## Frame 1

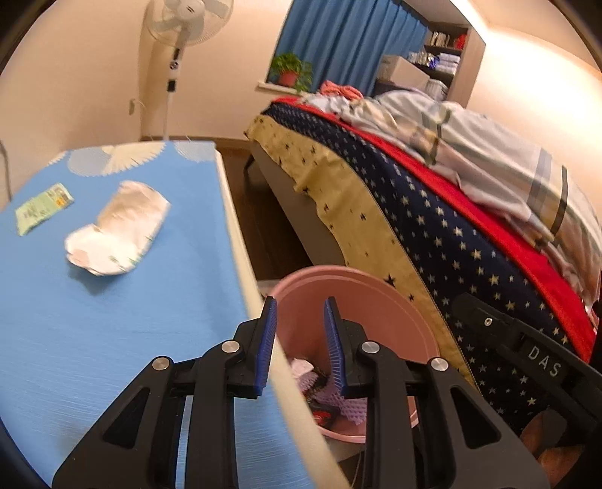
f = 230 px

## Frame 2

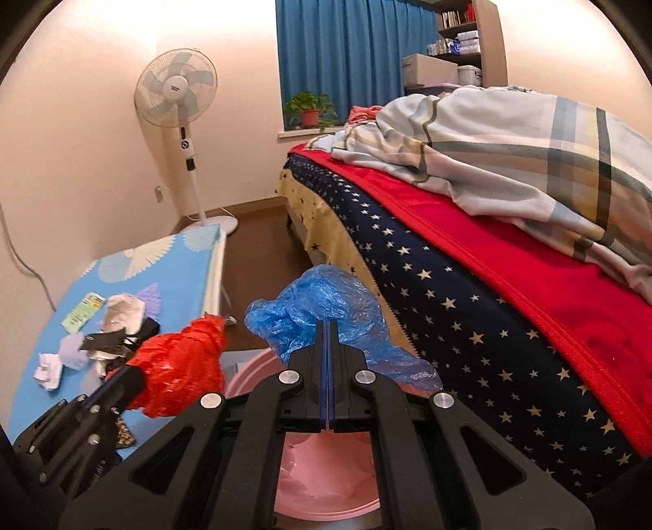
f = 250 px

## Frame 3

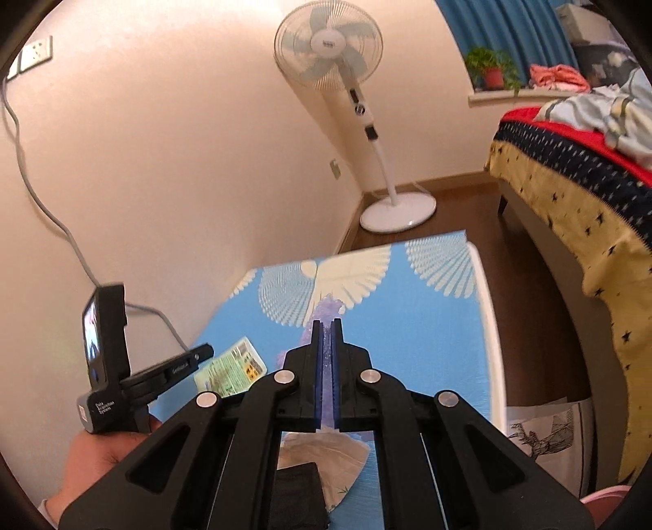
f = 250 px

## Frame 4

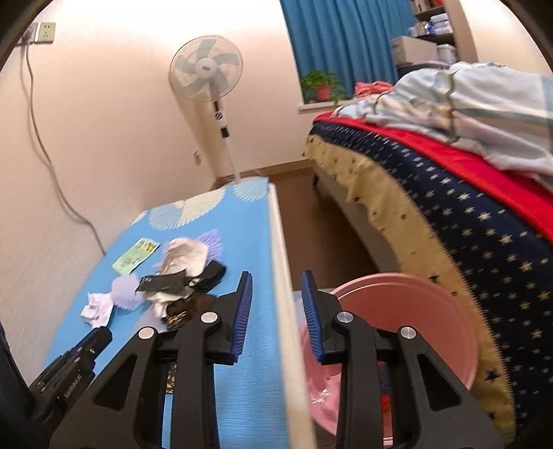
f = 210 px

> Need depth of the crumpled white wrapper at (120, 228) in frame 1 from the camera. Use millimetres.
216
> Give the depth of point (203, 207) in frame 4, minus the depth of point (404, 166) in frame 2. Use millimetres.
135
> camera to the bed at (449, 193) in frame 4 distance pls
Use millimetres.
205
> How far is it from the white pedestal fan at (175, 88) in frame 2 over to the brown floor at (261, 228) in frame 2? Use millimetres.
939
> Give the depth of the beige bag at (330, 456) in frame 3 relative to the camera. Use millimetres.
173
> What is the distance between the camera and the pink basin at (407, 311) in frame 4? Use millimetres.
283
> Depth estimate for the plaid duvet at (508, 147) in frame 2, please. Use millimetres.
209
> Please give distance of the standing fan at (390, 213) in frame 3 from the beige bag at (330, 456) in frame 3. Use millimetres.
1133
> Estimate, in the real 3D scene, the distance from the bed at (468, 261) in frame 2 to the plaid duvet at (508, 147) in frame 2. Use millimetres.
162
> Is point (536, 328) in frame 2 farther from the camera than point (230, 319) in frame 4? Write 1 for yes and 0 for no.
1
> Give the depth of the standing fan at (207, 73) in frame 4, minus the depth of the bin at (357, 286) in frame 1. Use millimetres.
562
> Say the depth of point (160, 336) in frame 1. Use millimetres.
155
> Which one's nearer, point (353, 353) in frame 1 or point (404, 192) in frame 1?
point (353, 353) in frame 1
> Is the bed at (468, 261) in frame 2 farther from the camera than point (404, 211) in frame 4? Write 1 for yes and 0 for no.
0
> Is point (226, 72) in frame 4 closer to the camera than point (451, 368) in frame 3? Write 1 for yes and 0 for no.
0
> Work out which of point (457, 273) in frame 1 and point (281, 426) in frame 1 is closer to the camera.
point (281, 426) in frame 1
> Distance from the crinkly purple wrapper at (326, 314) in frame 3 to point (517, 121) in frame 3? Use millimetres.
789
